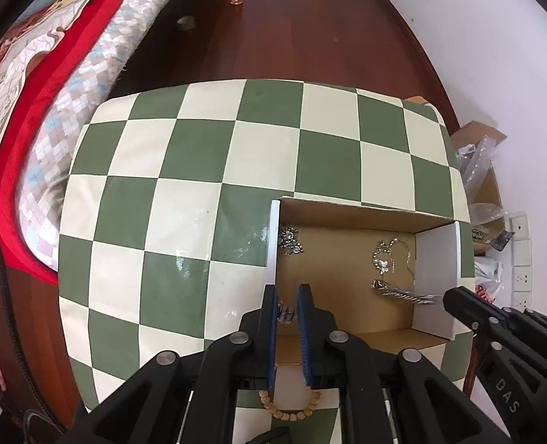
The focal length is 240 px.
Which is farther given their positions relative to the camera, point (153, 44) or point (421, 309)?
point (153, 44)

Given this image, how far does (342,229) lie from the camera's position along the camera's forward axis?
0.24 metres

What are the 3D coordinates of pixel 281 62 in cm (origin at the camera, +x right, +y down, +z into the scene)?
(2.5, -66.9, 83.5)

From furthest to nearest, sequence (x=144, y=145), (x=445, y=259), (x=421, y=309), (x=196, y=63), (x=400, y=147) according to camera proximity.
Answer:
(x=196, y=63)
(x=400, y=147)
(x=144, y=145)
(x=421, y=309)
(x=445, y=259)

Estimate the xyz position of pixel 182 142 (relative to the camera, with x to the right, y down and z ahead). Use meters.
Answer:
(-0.107, -0.093, 0.252)

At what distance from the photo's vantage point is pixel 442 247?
0.655ft

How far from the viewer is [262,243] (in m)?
0.24

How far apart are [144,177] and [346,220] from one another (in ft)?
0.73

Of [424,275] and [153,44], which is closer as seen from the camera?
[424,275]

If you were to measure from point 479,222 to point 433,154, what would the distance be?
1.904 feet

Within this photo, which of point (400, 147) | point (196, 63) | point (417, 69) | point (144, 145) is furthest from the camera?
point (417, 69)

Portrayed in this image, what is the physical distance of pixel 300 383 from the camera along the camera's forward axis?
0.21m

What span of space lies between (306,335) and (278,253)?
0.16 m

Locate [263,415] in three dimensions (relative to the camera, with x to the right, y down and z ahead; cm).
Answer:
(-1.4, 21.4, 19.8)

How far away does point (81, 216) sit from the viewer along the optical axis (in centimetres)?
22.5

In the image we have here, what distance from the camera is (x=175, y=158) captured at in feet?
0.81

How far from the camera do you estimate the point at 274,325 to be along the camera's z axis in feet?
0.27

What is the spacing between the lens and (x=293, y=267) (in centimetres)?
23.3

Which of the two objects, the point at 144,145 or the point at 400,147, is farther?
the point at 400,147

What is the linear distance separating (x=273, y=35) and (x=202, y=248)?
1.12 m

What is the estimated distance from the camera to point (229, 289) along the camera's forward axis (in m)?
0.23

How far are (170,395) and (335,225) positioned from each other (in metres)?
0.21

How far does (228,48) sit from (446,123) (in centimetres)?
106.9
